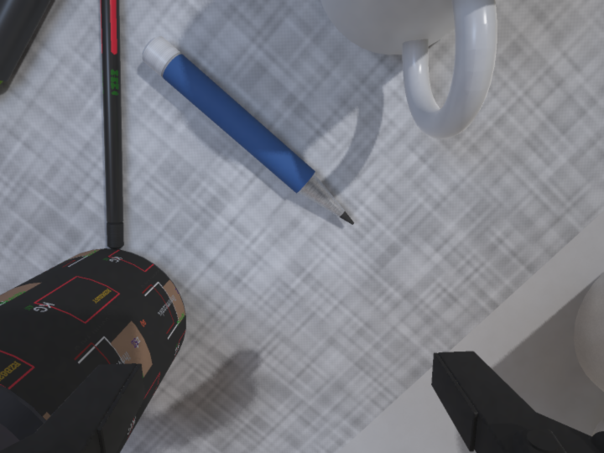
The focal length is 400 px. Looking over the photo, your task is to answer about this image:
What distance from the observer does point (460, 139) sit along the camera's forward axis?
19.0 centimetres

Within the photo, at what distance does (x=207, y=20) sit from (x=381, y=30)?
0.08 m

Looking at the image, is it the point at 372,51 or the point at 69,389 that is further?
the point at 372,51

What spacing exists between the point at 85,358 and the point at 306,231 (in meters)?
0.11

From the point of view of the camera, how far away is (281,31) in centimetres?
18.0

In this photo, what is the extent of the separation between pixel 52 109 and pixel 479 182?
0.672 ft

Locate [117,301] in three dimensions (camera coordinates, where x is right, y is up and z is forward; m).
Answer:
(-0.072, -0.030, 0.159)

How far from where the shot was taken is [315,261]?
20.4 centimetres

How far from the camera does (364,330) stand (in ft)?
0.70

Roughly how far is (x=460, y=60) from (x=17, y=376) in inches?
5.62

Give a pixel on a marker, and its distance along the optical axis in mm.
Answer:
(238, 123), 176 mm

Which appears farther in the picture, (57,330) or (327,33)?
(327,33)

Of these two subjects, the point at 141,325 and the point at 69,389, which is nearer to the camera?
the point at 69,389

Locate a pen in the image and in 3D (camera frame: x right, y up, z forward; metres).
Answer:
(112,121), at (-0.085, 0.048, 0.182)

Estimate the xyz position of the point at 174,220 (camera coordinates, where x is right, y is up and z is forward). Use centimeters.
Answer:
(-6.3, 0.3, 20.0)

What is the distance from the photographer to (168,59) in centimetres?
17.0

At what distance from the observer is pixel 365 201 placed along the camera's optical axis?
197 millimetres

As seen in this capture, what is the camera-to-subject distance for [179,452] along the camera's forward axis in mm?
230

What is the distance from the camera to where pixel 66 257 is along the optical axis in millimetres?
205

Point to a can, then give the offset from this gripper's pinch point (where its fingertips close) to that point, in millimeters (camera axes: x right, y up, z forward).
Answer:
(83, 333), offset (-69, 1, 35)
